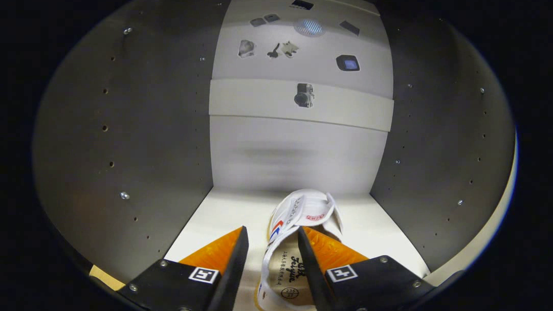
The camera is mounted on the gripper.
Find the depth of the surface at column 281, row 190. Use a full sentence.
The distance between the lens and the surface at column 281, row 190 is 320 mm.
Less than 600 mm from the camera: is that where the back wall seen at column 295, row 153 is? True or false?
True.
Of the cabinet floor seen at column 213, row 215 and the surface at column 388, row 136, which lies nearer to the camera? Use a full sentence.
When the cabinet floor seen at column 213, row 215 and the surface at column 388, row 136 are compared by distance to the camera, the closer is the cabinet floor seen at column 213, row 215.
